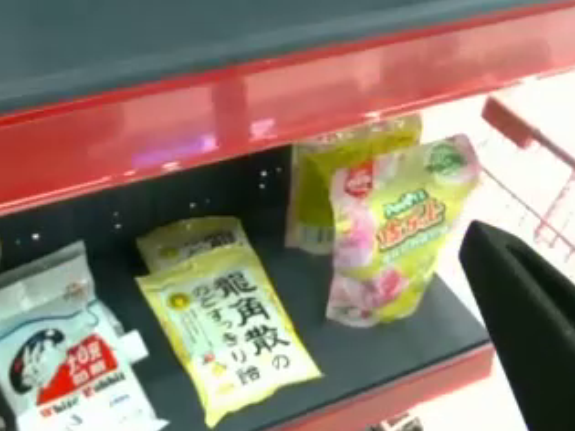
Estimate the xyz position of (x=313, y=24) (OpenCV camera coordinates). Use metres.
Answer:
(0.010, -0.086, 0.288)

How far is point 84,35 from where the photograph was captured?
26.8 centimetres

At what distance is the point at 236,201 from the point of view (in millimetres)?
764

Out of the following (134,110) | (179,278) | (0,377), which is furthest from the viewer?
(179,278)

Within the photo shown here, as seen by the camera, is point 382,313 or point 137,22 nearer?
point 137,22

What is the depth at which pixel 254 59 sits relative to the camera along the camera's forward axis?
27.4 cm

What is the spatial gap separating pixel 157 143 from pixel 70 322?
0.376m

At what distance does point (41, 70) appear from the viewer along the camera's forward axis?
0.245 metres

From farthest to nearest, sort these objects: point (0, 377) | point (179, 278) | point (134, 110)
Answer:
point (179, 278)
point (0, 377)
point (134, 110)

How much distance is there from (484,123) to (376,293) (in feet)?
0.789

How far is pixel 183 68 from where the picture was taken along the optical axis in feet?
0.854

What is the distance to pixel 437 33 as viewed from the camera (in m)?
0.317

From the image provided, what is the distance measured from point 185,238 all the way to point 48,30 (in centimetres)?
45.8

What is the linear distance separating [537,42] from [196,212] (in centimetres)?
46.8

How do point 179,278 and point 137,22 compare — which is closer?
point 137,22

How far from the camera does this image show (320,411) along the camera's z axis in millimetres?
602

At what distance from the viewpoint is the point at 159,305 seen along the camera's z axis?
0.626m

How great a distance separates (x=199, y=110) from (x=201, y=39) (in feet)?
0.105

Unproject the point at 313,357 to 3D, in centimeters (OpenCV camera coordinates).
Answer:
(2.5, 15.1, 64.0)

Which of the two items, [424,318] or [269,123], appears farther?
[424,318]

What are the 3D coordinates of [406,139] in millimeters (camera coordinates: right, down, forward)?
(127, -82, 705)

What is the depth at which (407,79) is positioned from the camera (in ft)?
1.034

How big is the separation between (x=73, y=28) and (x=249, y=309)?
1.363 ft
